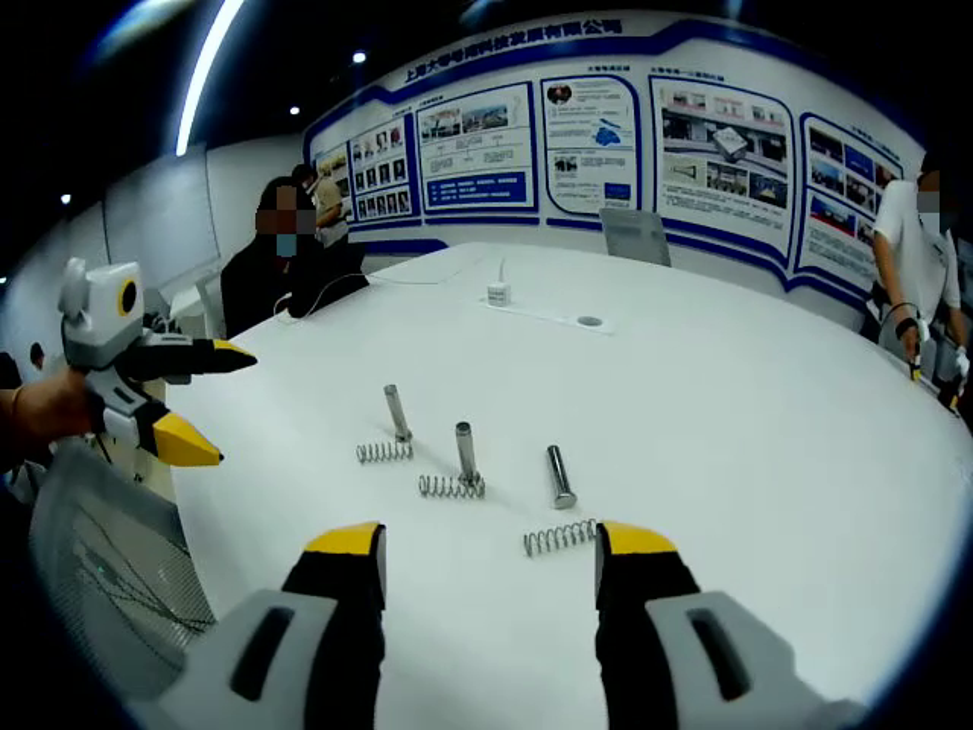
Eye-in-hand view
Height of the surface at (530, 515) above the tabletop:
0.0 cm.
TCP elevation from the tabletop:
8.6 cm.
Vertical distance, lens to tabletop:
20.5 cm.
